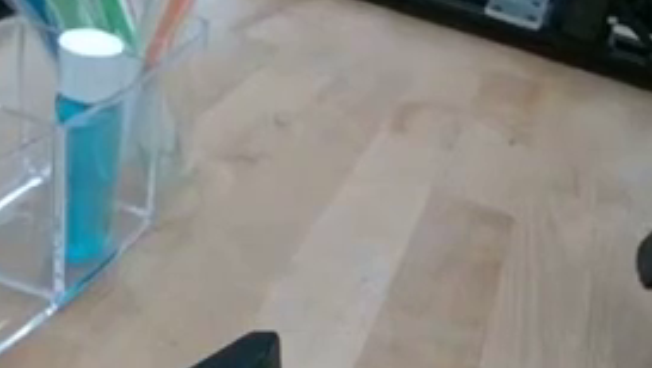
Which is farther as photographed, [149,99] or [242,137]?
[242,137]

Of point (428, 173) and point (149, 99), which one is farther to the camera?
point (428, 173)

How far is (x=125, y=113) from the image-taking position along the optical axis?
0.304m

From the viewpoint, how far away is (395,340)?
1.048ft

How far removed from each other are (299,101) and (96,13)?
18.5 cm

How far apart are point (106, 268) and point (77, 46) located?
0.094 meters

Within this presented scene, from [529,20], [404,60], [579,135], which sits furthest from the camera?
[529,20]

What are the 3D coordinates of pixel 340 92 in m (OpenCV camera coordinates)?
(0.011, -0.060, 0.518)

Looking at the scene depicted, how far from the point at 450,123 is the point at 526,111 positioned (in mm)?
77

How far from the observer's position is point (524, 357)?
0.324m

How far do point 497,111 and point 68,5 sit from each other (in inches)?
12.45

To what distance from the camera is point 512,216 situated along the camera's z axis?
42.2cm

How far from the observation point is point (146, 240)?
349mm

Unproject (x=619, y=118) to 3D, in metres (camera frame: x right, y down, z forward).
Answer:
(0.222, -0.049, 0.569)

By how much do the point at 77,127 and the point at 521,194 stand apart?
0.260 metres

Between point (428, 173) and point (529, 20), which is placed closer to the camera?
point (428, 173)

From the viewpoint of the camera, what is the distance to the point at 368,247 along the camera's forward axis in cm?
37.4

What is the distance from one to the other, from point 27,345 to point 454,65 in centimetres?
40.1

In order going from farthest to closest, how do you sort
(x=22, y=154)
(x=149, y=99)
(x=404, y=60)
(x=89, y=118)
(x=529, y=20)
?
(x=529, y=20) > (x=404, y=60) > (x=22, y=154) > (x=149, y=99) > (x=89, y=118)

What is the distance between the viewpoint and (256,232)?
36.8 centimetres

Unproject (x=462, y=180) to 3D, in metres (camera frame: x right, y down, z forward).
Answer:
(0.080, -0.002, 0.446)

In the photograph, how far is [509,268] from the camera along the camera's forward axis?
379 millimetres

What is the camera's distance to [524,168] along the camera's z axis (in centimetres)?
47.2
